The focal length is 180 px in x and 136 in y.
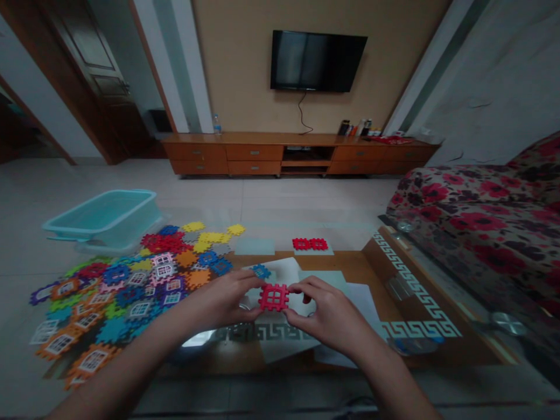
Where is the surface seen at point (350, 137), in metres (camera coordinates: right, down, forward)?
(0.800, -1.086, 2.085)

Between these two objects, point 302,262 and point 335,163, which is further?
point 335,163

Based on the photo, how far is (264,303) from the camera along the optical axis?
315 mm

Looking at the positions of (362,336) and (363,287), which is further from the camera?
(363,287)

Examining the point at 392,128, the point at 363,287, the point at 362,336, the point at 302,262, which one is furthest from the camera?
the point at 392,128

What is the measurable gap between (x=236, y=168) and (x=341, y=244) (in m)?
1.309

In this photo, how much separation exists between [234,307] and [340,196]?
1635 mm

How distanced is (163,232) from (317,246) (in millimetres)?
514

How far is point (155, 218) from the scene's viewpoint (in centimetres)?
62.1

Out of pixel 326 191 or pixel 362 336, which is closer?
pixel 362 336

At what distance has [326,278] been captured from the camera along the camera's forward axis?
509 millimetres

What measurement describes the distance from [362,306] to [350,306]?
577 millimetres

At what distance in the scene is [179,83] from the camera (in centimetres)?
141.5

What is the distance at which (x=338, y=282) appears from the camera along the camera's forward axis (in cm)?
50.6

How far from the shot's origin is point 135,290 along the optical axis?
41.2 cm

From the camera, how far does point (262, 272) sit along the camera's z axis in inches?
19.23

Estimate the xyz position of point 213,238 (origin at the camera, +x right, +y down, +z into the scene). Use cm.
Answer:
(-21.8, 12.2, 57.8)

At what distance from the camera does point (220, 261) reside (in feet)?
1.657

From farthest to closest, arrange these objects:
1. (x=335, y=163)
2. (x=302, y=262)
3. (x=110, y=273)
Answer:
(x=335, y=163), (x=302, y=262), (x=110, y=273)

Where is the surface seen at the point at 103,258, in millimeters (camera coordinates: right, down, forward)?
(-509, 185, 493)

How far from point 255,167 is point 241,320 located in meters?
1.693

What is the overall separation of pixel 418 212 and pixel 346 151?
1008 millimetres

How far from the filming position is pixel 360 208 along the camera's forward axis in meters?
1.569
